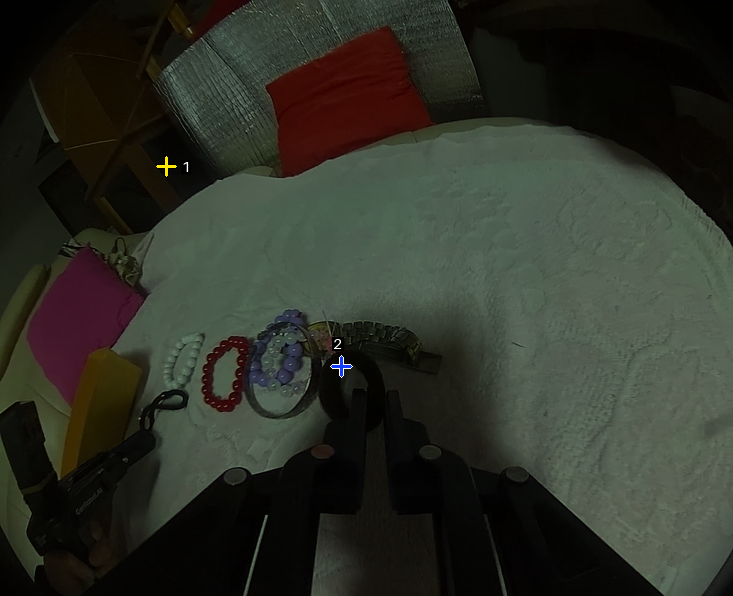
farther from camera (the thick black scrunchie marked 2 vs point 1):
Point 1.
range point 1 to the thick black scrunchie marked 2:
1096 millimeters.
